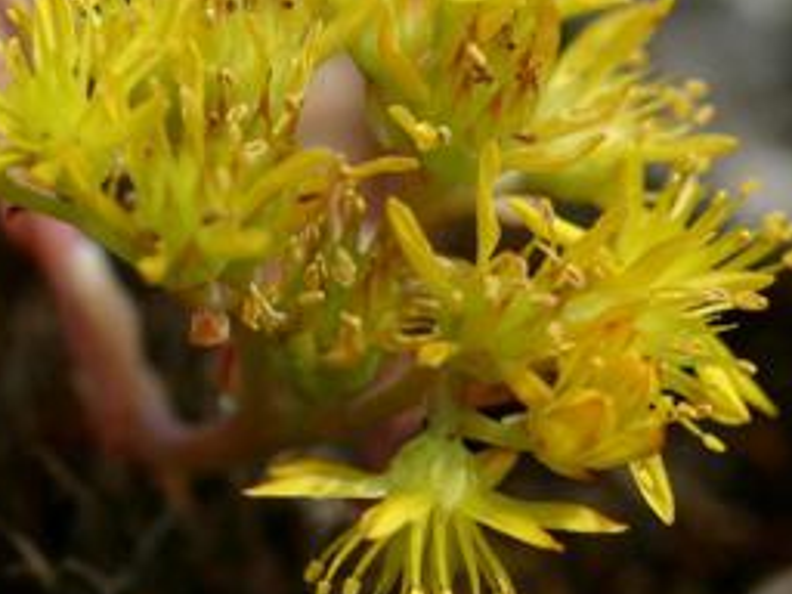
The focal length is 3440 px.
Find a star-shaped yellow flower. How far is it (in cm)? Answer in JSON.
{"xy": [428, 530], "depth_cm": 12.5}
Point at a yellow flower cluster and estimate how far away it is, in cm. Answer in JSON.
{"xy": [409, 205], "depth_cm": 12.5}
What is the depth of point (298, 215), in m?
0.119
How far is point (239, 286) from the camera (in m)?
0.120
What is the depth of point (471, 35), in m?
0.121
